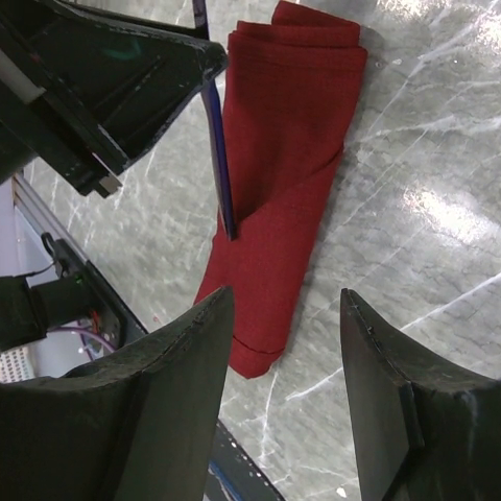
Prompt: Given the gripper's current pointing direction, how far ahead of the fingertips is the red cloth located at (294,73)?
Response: 0.137 meters

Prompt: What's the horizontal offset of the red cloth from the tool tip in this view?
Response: right 0.002 meters

